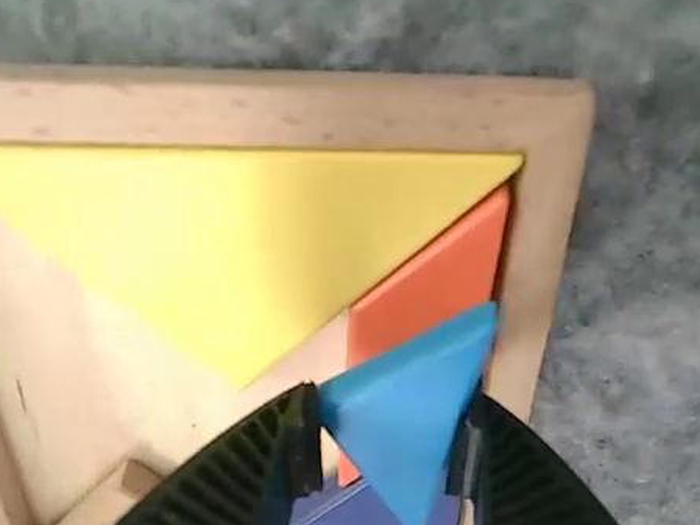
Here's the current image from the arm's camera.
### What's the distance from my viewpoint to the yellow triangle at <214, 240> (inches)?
4.8 in.

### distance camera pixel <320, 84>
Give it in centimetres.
11.1 cm.

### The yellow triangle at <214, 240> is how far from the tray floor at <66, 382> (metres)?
0.051 m.

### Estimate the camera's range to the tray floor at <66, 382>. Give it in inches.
5.8 in.

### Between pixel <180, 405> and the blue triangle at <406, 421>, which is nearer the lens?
The blue triangle at <406, 421>.

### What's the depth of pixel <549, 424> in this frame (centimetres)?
15.7 cm.

